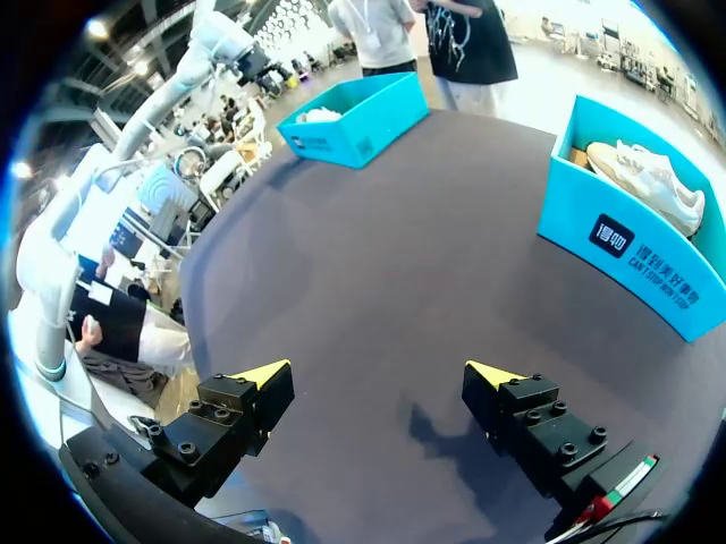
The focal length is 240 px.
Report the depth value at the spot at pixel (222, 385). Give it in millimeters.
about 69 millimeters
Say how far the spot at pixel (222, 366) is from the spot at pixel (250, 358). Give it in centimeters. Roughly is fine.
about 10 centimeters
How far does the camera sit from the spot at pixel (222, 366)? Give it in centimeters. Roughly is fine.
about 40 centimeters
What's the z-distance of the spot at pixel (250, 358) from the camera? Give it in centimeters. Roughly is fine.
about 38 centimeters
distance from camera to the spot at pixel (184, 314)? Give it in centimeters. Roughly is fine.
about 57 centimeters
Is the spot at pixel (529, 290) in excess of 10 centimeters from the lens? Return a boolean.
true
